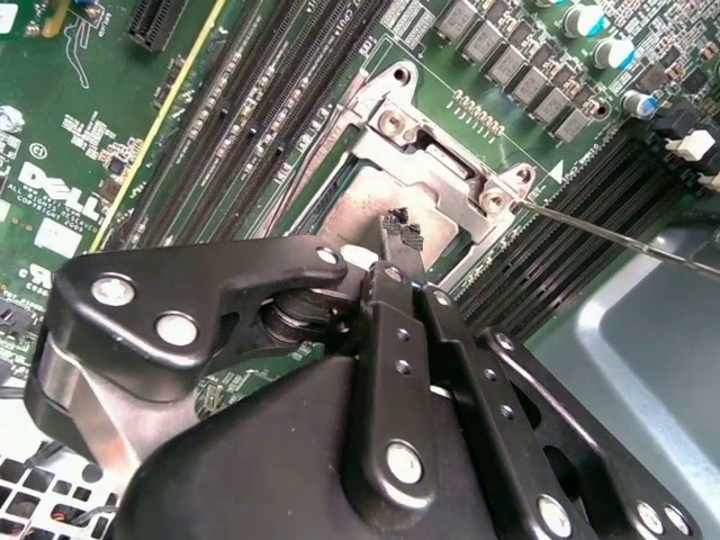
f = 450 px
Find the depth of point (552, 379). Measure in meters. 0.112 m
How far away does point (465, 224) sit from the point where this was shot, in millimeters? 156 mm
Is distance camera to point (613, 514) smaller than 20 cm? Yes
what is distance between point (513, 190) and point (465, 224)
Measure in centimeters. 2.1 cm
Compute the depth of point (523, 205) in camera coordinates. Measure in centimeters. 15.7 cm
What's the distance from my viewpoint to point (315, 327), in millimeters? 112 mm
